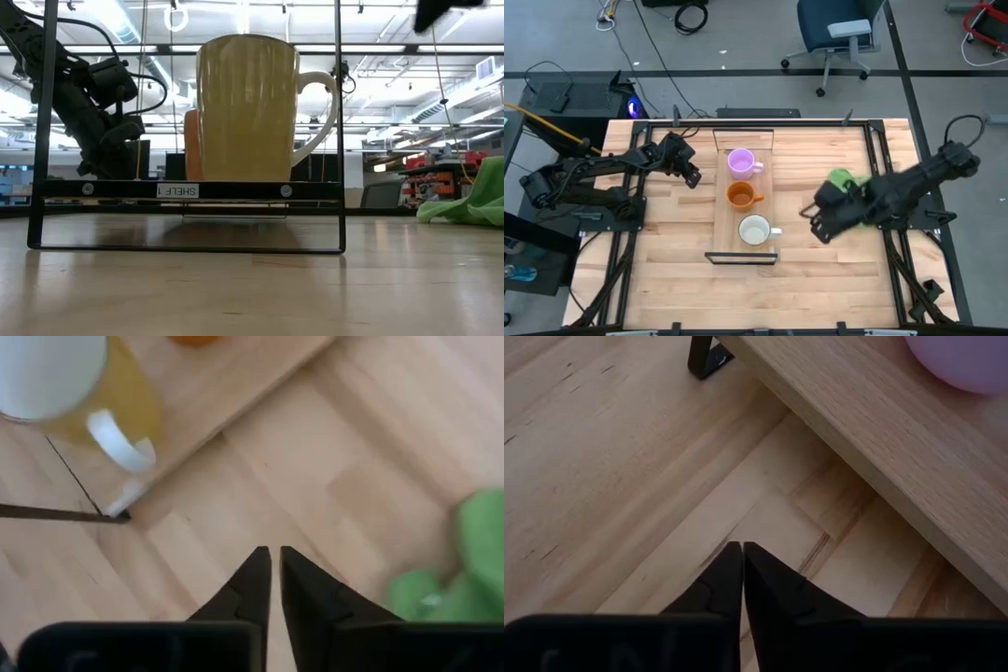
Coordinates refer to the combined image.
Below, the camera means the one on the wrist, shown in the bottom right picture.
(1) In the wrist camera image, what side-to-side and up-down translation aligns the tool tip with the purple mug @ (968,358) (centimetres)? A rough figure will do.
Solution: right by 10, up by 7
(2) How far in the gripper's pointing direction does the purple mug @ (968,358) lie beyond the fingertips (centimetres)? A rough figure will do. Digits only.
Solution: 5
